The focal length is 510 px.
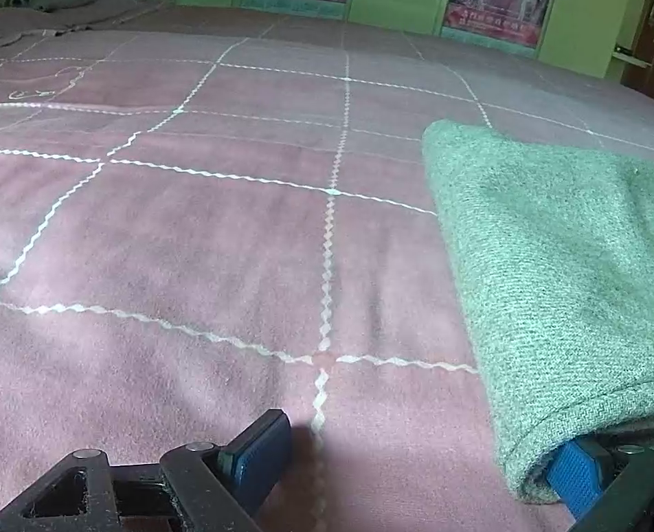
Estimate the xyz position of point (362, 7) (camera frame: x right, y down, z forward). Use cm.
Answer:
(10.4, -99.3, 182.2)

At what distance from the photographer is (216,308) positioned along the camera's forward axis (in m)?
0.211

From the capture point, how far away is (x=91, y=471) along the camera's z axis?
88 millimetres

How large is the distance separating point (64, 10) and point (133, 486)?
3.992ft

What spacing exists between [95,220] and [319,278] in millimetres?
128

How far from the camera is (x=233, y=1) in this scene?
71.73 inches

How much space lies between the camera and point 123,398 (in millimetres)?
164

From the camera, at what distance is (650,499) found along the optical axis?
6.9 centimetres

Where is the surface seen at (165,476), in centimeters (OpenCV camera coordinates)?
(-3.2, 3.9, 9.0)

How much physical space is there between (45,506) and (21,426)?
0.081 meters

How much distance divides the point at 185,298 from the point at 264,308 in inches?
1.36

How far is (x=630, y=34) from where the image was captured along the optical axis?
2.136 metres

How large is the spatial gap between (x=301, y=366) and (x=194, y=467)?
9.8 cm

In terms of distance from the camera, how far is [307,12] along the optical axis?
6.032ft

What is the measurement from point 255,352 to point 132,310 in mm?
57

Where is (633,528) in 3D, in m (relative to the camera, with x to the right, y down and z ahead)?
(0.047, 0.041, 0.063)

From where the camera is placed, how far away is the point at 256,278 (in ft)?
0.763

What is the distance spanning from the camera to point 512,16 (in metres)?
1.815
